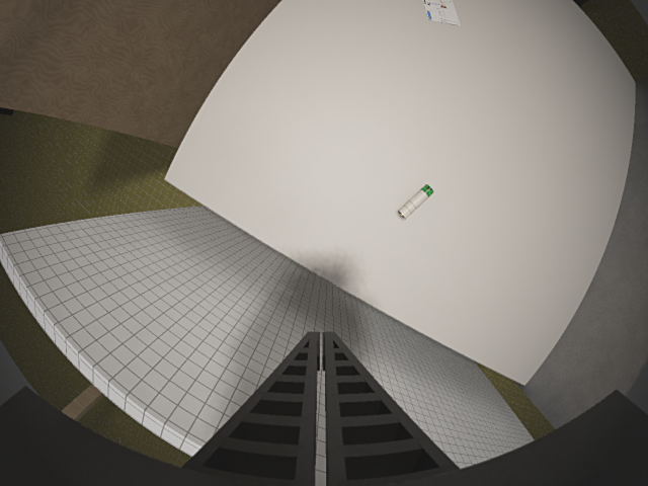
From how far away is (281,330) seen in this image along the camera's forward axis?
274 millimetres

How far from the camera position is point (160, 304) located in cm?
19.2

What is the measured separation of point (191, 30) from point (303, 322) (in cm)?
71.6

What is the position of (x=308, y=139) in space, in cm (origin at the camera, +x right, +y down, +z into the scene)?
(-1.9, -12.6, 30.0)

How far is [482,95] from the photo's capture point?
0.914 ft

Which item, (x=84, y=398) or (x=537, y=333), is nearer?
(x=537, y=333)

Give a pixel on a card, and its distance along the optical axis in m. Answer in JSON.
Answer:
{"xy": [441, 11], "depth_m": 0.255}

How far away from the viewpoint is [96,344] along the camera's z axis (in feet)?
0.37

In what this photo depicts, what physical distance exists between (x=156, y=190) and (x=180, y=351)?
3.886 feet

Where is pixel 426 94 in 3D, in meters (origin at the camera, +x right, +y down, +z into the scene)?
(0.134, -0.193, 0.284)

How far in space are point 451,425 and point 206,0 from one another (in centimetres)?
95.3

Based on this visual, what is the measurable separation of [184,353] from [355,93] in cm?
33.0

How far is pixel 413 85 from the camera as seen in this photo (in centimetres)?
28.2

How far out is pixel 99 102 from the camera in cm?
34.4

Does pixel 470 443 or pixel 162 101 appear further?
pixel 162 101

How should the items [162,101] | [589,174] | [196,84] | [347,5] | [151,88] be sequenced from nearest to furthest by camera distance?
[347,5]
[589,174]
[151,88]
[162,101]
[196,84]

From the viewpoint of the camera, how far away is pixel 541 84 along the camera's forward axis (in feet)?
0.87

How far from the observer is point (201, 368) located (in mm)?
161

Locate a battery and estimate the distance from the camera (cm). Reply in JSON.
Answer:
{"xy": [415, 201], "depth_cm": 29.5}
